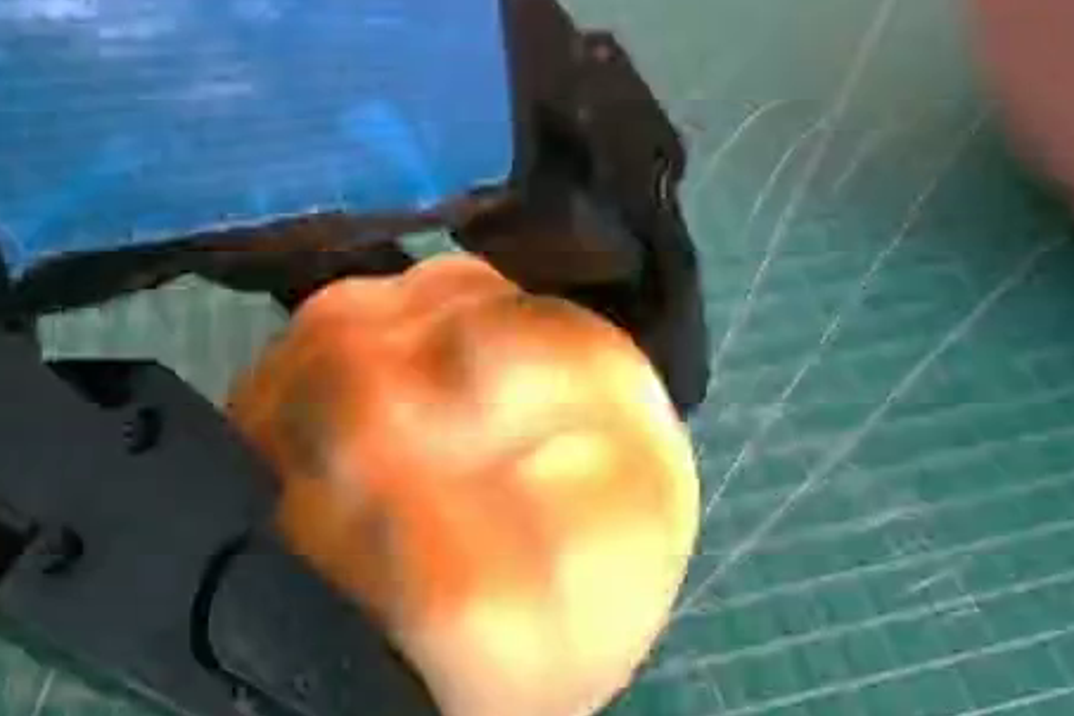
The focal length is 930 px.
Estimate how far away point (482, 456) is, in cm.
10.7
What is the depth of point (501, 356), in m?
0.110
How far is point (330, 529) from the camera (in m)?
0.104
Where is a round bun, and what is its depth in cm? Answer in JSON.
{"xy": [477, 446], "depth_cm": 10.7}
